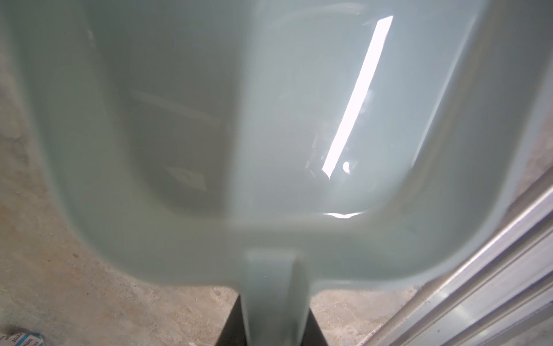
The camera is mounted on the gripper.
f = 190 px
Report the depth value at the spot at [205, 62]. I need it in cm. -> Around 7.1 cm
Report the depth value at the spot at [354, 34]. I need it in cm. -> Around 6.2 cm
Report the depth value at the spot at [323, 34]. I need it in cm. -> Around 6.3 cm
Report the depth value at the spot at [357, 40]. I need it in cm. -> Around 6.2 cm
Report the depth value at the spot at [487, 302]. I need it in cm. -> Around 11.0 cm
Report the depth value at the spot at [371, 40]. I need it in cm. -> Around 6.2 cm
